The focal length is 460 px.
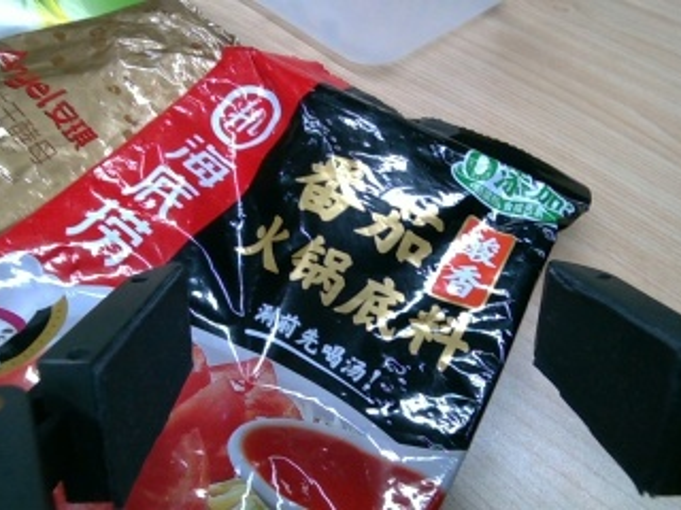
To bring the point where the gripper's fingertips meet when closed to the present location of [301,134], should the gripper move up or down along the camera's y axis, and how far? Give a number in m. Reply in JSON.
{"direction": "up", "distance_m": 0.049}

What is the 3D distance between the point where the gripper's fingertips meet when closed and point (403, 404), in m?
0.031

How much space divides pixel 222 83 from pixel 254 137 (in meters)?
0.028

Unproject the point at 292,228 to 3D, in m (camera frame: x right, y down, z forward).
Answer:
(-0.015, -0.008, 0.141)

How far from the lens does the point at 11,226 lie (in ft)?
0.422

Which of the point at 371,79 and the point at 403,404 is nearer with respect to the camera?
the point at 403,404

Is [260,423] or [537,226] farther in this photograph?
[537,226]

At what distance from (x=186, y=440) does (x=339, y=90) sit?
0.413 ft

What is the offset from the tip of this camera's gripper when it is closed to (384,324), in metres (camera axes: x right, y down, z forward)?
(0.007, 0.011, 0.016)

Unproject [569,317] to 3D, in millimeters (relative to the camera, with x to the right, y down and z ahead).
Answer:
(43, 12, 88)

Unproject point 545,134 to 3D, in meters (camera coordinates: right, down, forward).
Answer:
(0.093, -0.055, 0.213)

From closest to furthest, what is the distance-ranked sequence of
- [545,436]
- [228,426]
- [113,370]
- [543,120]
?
[113,370]
[228,426]
[545,436]
[543,120]

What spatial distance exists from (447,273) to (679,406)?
0.245ft

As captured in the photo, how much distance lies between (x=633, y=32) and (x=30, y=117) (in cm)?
30.7

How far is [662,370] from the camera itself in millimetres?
68

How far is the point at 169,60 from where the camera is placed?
0.580ft

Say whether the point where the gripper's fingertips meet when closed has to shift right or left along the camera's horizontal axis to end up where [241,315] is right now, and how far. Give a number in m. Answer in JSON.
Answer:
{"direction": "left", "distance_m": 0.033}

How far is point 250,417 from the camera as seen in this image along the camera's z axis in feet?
0.364

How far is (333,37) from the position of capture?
249 mm

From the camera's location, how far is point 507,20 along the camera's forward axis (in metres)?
0.268

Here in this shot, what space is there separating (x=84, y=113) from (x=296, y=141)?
0.246 ft

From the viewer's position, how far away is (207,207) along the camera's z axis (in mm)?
145

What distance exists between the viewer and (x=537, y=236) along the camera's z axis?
0.145 m

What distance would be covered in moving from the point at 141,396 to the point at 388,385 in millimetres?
66

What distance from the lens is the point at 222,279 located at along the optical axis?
13.4cm

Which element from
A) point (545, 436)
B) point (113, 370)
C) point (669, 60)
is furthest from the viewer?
point (669, 60)

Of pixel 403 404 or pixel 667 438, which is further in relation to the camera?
pixel 403 404
